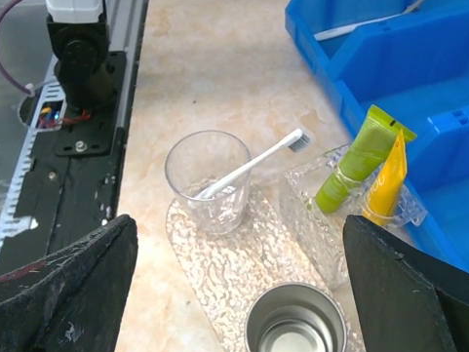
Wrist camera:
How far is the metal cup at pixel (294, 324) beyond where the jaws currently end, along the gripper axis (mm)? That'd be 48 mm.
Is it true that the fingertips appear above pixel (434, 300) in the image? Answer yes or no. Yes.
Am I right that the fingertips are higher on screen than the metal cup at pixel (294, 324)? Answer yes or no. Yes.
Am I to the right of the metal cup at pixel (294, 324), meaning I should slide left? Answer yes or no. No.
